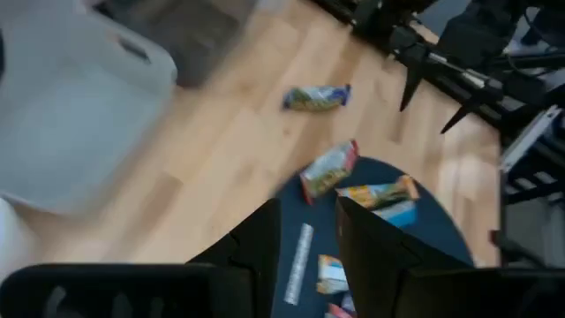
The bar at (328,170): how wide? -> 4.7 centimetres
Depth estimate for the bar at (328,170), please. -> 40.0 centimetres
